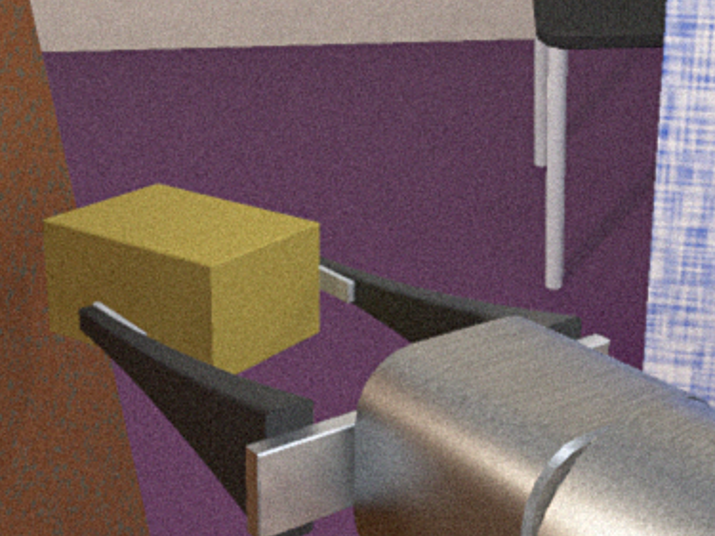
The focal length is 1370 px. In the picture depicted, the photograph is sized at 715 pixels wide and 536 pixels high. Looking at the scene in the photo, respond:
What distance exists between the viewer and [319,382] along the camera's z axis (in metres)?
2.055

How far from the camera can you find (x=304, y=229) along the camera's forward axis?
1.455ft

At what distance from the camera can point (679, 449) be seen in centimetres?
27.3

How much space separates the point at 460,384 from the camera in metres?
0.312

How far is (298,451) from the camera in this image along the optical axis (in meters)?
0.322

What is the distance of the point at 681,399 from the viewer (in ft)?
0.968

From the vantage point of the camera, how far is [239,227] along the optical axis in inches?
17.45
